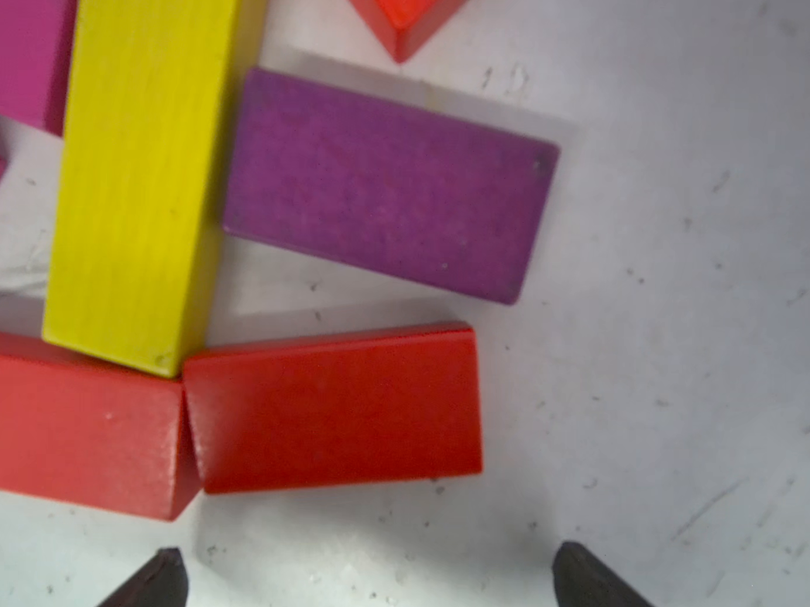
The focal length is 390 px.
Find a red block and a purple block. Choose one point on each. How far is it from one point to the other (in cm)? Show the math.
Red block: pixel (352, 407), depth ≈ 8.5 cm
Purple block: pixel (391, 188), depth ≈ 7.6 cm
Difference across the image ≈ 4.1 cm
Depth difference = 8.5 − 7.6 = 0.9 cm
Distance = √(difference across the image² + depth difference²) = √(4.1² + 0.9²) = 4.2 cm
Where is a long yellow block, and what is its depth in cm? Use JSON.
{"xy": [165, 57], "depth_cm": 7.4}
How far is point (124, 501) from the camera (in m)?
0.090
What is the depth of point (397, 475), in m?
0.086
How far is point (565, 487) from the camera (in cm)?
9.8
